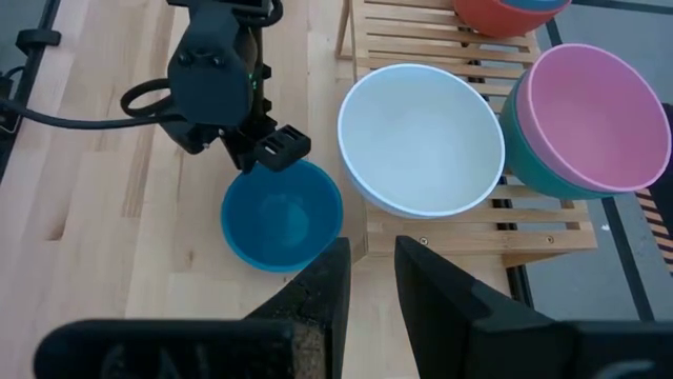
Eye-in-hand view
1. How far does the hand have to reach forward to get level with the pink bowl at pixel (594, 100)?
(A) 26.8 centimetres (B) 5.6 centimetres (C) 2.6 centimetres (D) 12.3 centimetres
(A) 26.8 centimetres
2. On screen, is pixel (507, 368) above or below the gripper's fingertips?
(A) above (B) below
(B) below
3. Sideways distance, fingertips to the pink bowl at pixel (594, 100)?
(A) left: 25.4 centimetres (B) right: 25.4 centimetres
(B) right: 25.4 centimetres
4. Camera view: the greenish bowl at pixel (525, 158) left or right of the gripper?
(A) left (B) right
(B) right
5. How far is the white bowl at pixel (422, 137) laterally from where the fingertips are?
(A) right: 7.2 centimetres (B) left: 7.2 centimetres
(A) right: 7.2 centimetres
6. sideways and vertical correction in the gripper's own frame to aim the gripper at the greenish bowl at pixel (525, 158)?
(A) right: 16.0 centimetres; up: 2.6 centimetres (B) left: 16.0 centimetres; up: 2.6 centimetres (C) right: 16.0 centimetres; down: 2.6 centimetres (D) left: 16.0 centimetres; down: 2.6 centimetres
(C) right: 16.0 centimetres; down: 2.6 centimetres
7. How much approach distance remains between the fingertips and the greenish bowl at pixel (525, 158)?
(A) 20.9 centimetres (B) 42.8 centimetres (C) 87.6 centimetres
(A) 20.9 centimetres
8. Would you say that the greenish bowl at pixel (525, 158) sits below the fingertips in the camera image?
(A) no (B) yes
(A) no
